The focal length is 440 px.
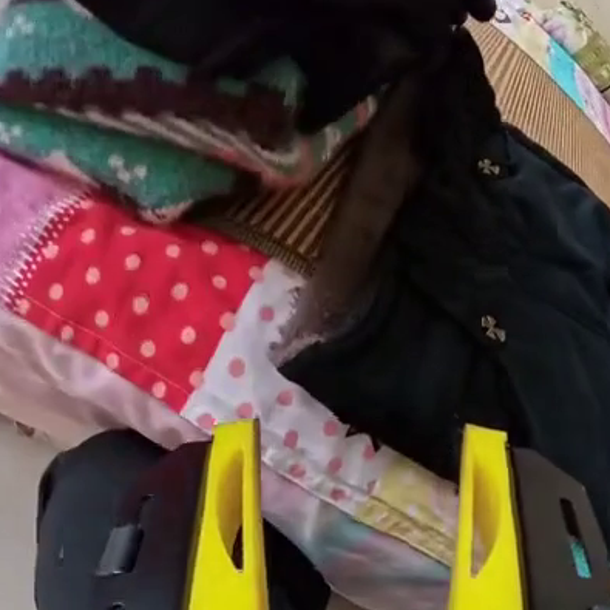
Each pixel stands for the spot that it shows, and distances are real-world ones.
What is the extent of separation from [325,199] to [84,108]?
17.5 cm

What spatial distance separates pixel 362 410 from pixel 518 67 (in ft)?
2.91

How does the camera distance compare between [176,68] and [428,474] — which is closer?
[176,68]

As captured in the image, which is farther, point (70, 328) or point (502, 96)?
point (502, 96)

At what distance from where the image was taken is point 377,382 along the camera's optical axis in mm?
261

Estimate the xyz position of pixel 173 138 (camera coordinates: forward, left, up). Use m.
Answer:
(0.230, 0.071, 0.092)

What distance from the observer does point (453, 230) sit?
34.8cm

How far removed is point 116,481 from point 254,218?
19.9 cm

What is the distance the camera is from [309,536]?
0.29 metres

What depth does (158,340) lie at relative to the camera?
24.8 cm

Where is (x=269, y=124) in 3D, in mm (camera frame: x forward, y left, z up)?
(194, 17, 82)

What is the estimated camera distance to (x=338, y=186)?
1.101 ft

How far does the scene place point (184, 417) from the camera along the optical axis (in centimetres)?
24.8

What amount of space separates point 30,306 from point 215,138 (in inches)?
5.68

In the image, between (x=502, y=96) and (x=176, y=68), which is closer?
(x=176, y=68)

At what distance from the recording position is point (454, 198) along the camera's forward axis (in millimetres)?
355

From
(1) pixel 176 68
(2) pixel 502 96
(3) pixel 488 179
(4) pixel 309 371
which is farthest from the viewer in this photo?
(2) pixel 502 96

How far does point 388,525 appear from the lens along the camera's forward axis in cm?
27.0

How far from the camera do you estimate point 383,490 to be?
0.26 metres

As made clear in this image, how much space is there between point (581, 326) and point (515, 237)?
0.11m

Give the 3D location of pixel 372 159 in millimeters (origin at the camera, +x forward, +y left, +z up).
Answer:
(335, -49, 114)

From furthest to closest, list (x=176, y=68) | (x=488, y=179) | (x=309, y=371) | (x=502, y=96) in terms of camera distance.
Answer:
(x=502, y=96) > (x=488, y=179) > (x=309, y=371) > (x=176, y=68)

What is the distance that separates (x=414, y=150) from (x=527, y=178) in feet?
0.58
